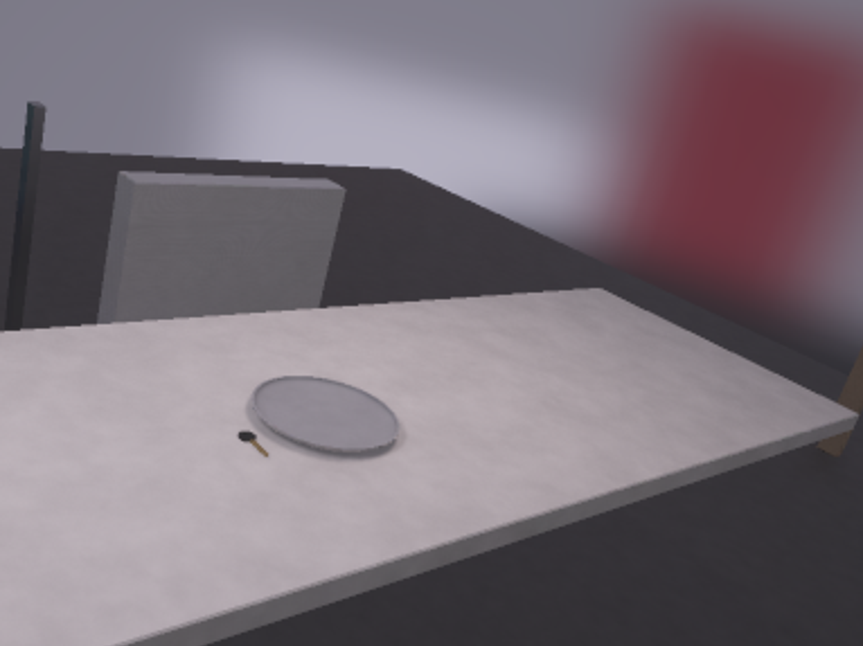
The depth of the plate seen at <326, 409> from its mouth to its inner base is 1.0 cm.
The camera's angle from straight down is 71°.
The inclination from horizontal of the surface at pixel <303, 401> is 0°.
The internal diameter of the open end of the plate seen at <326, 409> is 16.6 cm.
